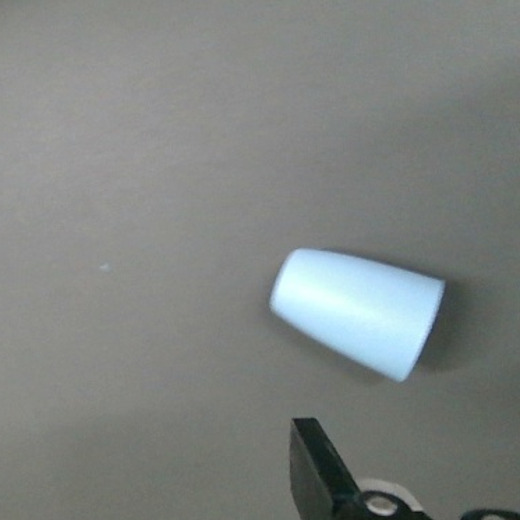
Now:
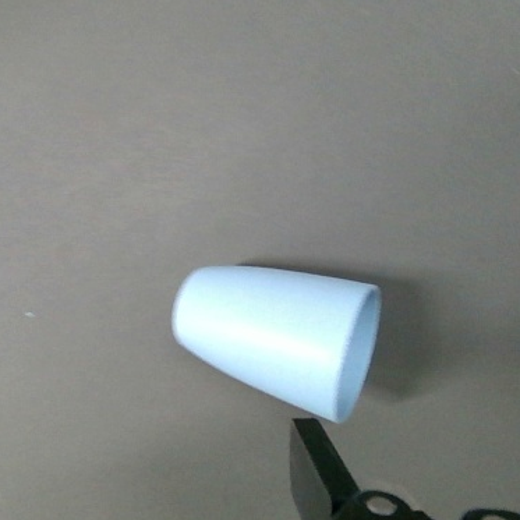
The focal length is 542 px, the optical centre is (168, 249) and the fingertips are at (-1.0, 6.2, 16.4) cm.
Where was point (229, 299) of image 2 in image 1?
[332, 279]
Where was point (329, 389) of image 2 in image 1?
[410, 356]
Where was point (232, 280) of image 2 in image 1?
[332, 264]
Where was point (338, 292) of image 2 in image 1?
[419, 284]
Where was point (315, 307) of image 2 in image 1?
[403, 294]
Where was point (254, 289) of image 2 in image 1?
[352, 273]
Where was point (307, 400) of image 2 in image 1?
[386, 365]
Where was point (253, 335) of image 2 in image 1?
[352, 309]
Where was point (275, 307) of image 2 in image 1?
[372, 290]
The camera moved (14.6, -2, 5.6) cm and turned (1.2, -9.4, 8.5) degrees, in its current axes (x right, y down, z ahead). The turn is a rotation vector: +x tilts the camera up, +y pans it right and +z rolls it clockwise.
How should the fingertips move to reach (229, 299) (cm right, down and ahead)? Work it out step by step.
In image 1: (332, 279)
Lens distortion: small
With the camera's turn undone = (332, 279) rotated by (-1.2, 9.4, -8.5) degrees = (439, 260)
Disparity in x = 439 - 229 = 210 px
Pixels from centre = 439 - 168 = 271 px
Depth = (focal length * move right - pixels from centre * move ahead) / disparity = (542 * 14.6 - 271 * 5.6) / 210 = (7913.2 - 1517.6) / 210 = 6395.6 / 210 = 30.5 cm
Right of the camera = (x - centre x) * depth / focal length = (229 - 168) * 30.5 / 542 = 3.4 cm
Down from the camera = (y - centre y) * depth / focal length = (299 - 249) * 30.5 / 542 = 2.8 cm
From the fingertips = (right, down, depth) - fingertips = (3.4, 2.8, 30.5) - (-1.0, 6.2, 16.4) = (4.4, -3.4, 14.1) cm
Would the fingertips close on that exact spot? no
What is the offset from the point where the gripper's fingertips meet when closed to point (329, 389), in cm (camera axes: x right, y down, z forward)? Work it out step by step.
In image 1: (410, 356)
Lens distortion: small
With the camera's turn undone = (410, 356) rotated by (-1.2, 9.4, -8.5) degrees = (543, 331)
Disparity in x = 543 - 329 = 214 px
Pixels from centre = 543 - 168 = 375 px
Depth = (focal length * move right - pixels from centre * move ahead) / disparity = (542 * 14.6 - 375 * 5.6) / 214 = (7913.2 - 2100) / 214 = 5813.2 / 214 = 27.2 cm
Right of the camera = (x - centre x) * depth / focal length = (329 - 168) * 27.2 / 542 = 8.1 cm
Down from the camera = (y - centre y) * depth / focal length = (389 - 249) * 27.2 / 542 = 7.0 cm
From the fingertips = (right, down, depth) - fingertips = (8.1, 7.0, 27.2) - (-1.0, 6.2, 16.4) = (9.1, 0.8, 10.8) cm
Would the fingertips close on that exact spot? no
